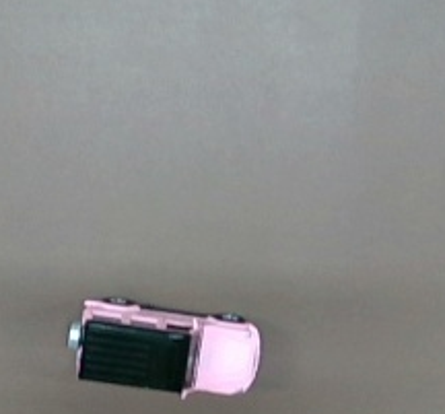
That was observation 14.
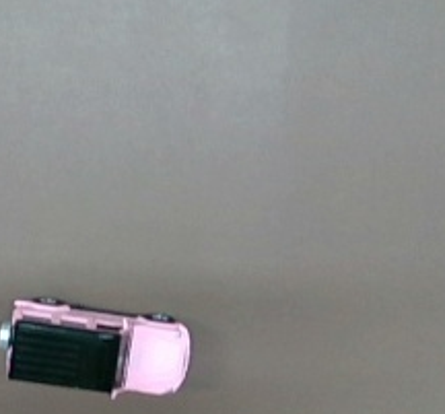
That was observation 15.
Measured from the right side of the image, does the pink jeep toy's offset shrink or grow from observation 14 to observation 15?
Grow.
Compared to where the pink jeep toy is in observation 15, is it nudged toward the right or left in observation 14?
Right.
